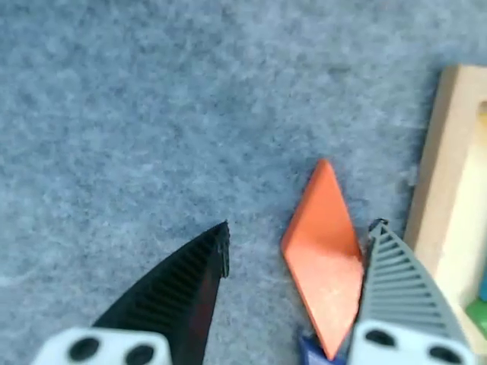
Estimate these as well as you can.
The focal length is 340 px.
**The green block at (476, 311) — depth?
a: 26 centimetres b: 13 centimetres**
b

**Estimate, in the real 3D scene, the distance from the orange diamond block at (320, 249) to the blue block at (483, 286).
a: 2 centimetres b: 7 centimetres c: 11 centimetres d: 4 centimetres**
b

